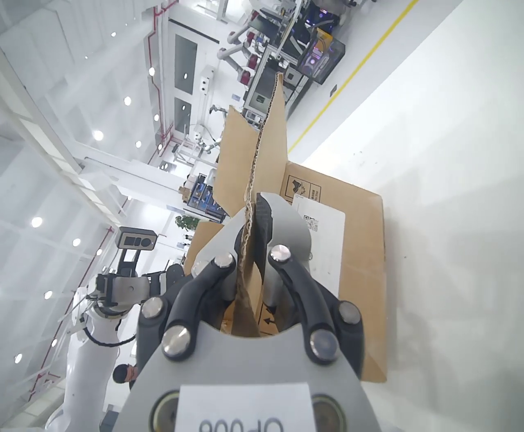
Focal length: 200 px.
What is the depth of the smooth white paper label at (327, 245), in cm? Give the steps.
True size ≈ 9.5 cm
Opposite edges: (317, 201), (338, 292)
Apparent size = √((338 - 317)² + (292 - 201)²) = 93 px
Distance = focal length × true size / apparent size = 200 × 9.5 / 93 = 20.4 cm
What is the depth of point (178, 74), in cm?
567.1
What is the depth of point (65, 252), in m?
4.630
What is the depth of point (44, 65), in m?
2.397
